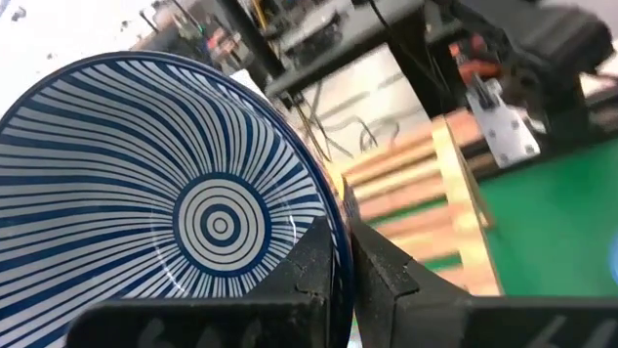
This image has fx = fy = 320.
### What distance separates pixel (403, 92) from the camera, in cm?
230.0 centimeters.

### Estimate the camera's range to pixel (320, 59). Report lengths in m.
0.804 meters.

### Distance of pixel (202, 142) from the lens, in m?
0.136 meters.

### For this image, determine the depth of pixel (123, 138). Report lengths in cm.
13.9 centimeters.

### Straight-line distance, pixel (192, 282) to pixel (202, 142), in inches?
2.7 inches.

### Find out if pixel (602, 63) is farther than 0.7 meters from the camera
No.

